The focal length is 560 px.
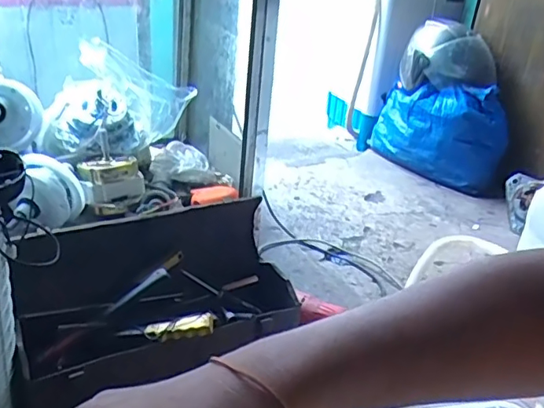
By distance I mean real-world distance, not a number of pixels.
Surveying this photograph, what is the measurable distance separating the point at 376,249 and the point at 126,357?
744mm

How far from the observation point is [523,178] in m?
1.504

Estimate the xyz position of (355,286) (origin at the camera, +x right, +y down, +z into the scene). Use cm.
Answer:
(18.6, 18.5, 124.0)

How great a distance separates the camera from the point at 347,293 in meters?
1.211

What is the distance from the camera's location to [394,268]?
133.2cm

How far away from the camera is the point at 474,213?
5.118ft

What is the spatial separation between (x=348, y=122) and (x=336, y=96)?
0.135 metres

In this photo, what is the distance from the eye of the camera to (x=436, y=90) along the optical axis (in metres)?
1.649

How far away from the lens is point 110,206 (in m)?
1.033

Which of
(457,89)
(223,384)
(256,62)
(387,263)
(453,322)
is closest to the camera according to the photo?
(223,384)

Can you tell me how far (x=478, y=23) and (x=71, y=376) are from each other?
1.660 metres

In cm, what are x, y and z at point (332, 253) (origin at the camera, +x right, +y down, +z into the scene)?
(14.9, 12.2, 136.2)

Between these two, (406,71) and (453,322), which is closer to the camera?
(453,322)

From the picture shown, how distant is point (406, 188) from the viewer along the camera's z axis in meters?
1.705

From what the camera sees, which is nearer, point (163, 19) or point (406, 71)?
point (163, 19)

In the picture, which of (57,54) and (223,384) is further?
(57,54)

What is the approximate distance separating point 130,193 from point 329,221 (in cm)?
60.8

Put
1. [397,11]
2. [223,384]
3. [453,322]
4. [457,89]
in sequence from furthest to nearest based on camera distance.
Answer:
[397,11] → [457,89] → [453,322] → [223,384]

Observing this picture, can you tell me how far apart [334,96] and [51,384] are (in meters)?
1.643

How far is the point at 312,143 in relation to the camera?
2.370 m

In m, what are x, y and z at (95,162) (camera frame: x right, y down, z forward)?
(-0.339, -0.079, 1.070)

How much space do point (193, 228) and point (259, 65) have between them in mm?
302

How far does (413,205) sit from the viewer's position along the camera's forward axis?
5.275 feet
